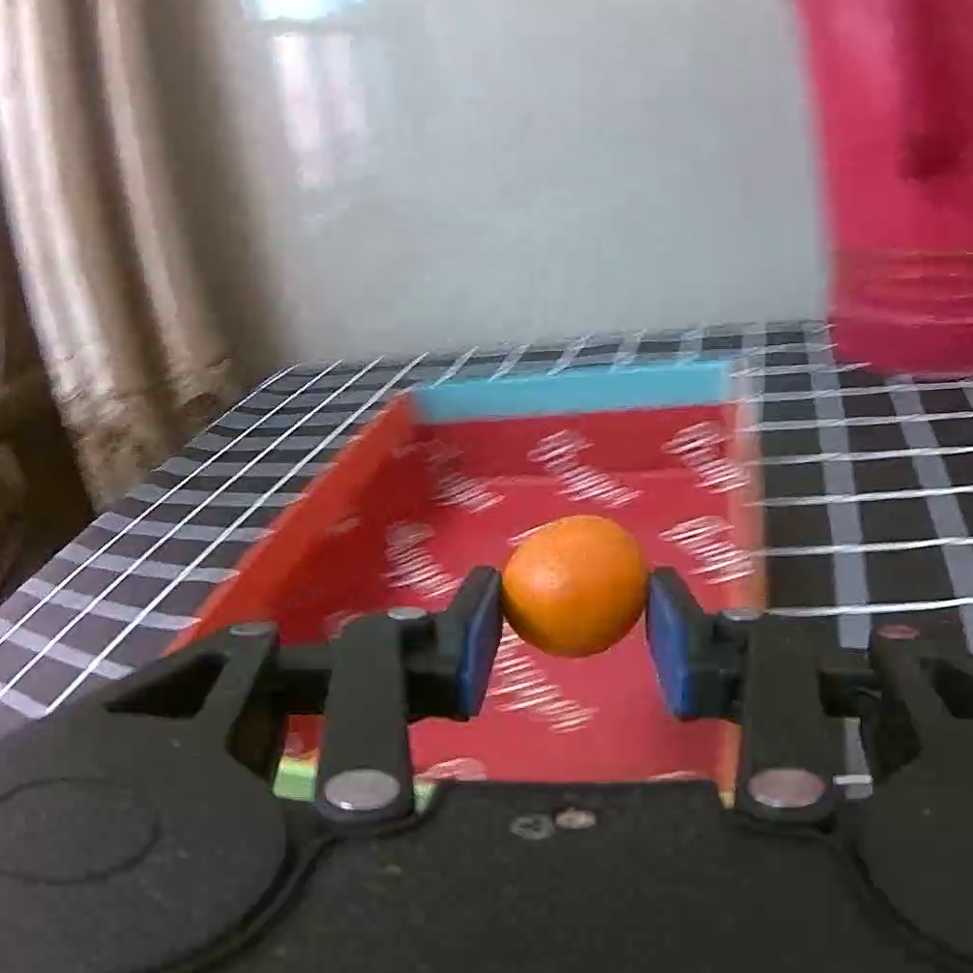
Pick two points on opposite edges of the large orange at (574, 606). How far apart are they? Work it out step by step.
Real size ≈ 2.8 cm
Edges: (574, 516), (574, 656)
Size in pixels = 656 - 516 = 140 px
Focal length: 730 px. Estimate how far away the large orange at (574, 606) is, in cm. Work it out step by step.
Distance from the camera = focal length · real size / size in pixels = 730 · 2.8 / 140 = 14.6 cm
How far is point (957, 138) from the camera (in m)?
0.336
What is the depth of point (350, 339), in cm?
65.2
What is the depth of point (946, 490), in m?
0.293
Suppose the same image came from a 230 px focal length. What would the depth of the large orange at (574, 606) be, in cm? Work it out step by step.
Distance from the camera = focal length · real size / size in pixels = 230 · 2.8 / 140 = 4.6 cm
